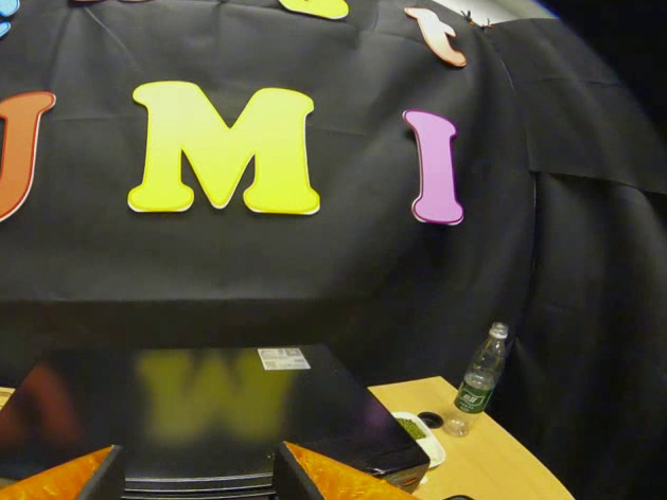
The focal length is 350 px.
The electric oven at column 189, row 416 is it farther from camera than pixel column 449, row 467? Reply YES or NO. NO
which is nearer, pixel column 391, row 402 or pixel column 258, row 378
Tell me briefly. Pixel column 258, row 378.
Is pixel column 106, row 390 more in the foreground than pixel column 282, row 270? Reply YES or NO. YES
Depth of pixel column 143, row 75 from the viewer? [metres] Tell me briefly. Pixel column 143, row 75 sits about 0.422 meters away.
